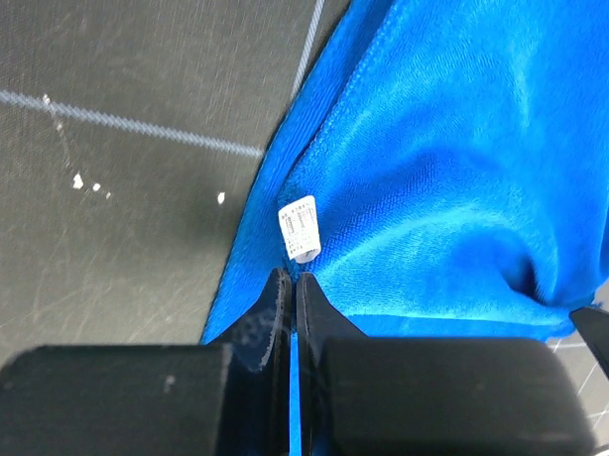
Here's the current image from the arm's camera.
Operator: Give me the direct distance from the spot at 390,36 to the spot at 103,339. Report lengths in mm. Roughly is fine.
Robot: 168
Operator: Would you say the spot at 536,22 is behind the spot at 260,115, depth-wise, from the camera's view?
Robot: Yes
Operator: How far back from the lens is the spot at 390,36? Report lengths in mm. Roughly is fine.
Robot: 156
Operator: What's the depth of the spot at 128,259 in this frame? Report lengths in mm. Roughly is fine.
Robot: 148
Operator: what is distance between the spot at 536,22 and the spot at 341,98
Report lengths in mm. Roughly is fine.
Robot: 110
Operator: how about the spot at 103,339, is it farther than 400 mm from the camera
Robot: No
